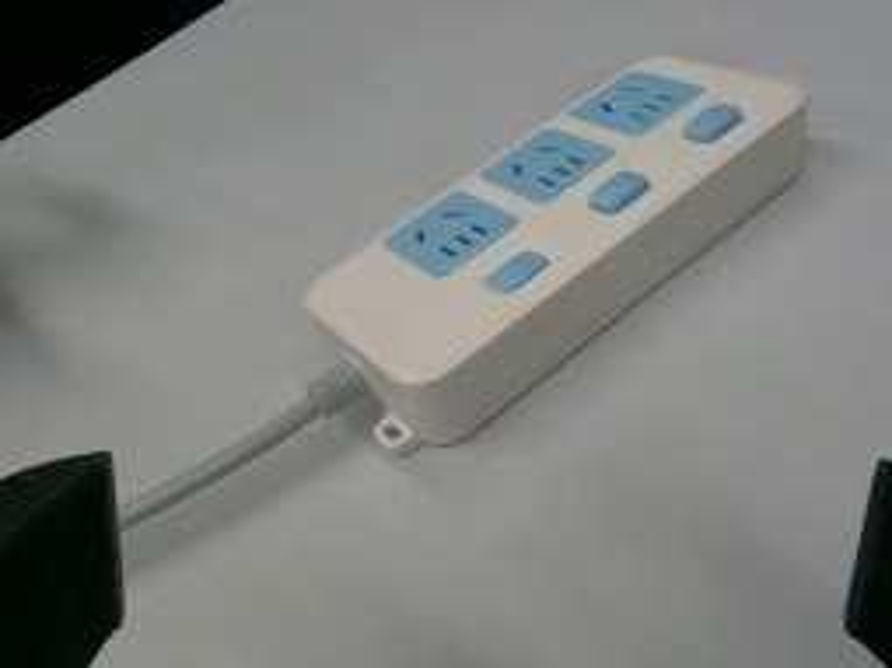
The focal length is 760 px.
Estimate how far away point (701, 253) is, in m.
0.245
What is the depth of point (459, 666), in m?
0.180
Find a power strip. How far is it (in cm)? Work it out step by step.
Pixel: (564, 236)
Edge pixels: (204, 487), (789, 84)
Size in the image = √((789 − 204)² + (487 − 84)²) = 710 px
Physical size ≈ 22.3 cm
Distance = focal length × physical size ÷ size in the image = 760 × 22.3 ÷ 710 = 23.9 cm
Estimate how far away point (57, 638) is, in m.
0.080
